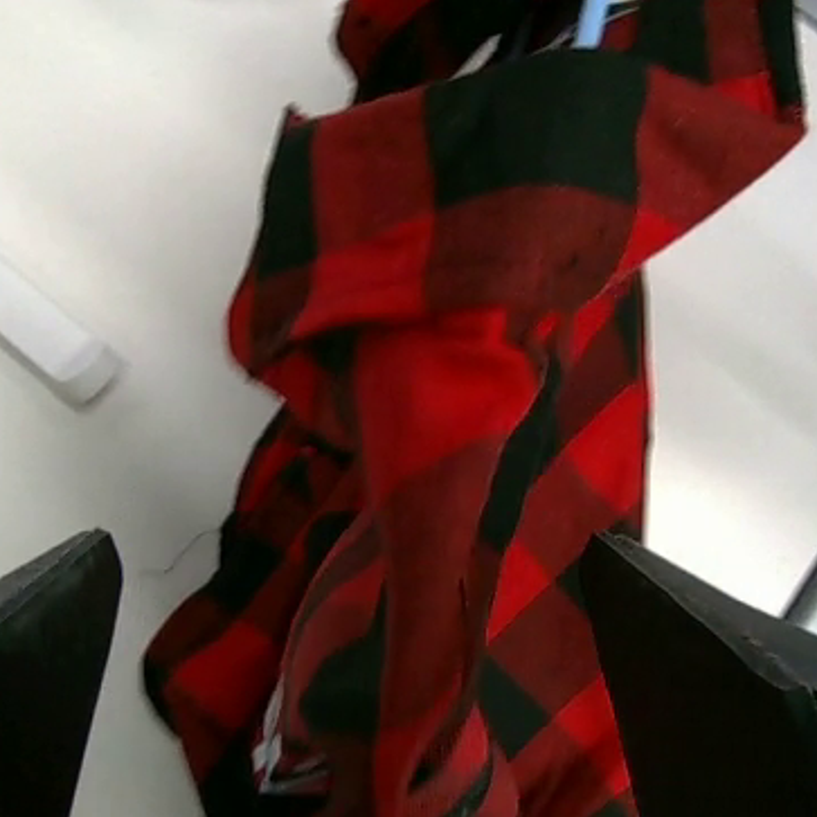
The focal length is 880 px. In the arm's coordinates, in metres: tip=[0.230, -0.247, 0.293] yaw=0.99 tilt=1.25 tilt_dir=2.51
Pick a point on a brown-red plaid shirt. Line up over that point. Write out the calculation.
Brown-red plaid shirt: pixel (440, 507)
Spot straight below the gripper: (262, 712)
Gap right in the picture ≈ 0.013 m
Gap up in the picture ≈ 0.007 m
Picture right, in the arm's axes = (cos(yaw), sin(yaw)) = (cos(0.99), sin(0.99)) = (0.549, 0.836)
Picture up, in the arm's axes = (-sin(yaw), cos(yaw)) = (-0.836, 0.549)
Move = gap right × picture right + gap up × picture up = 0.013 × (0.549, 0.836) + 0.007 × (-0.836, 0.549) = (0.001, 0.015) m
Goal = tip + move = (0.230, -0.247) + (0.001, 0.015) = (0.231, -0.232) m
Distance to move = √(0.001² + 0.015²) = 0.015 m
Lined up to begin with (within 0.02 m)? 0.015 < 0.02, so yes
